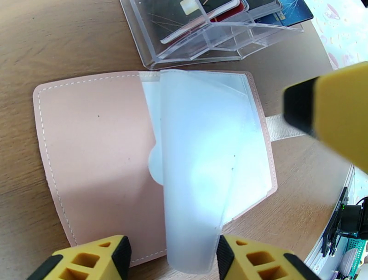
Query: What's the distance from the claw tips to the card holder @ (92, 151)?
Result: Around 6.2 cm to the card holder @ (92, 151).
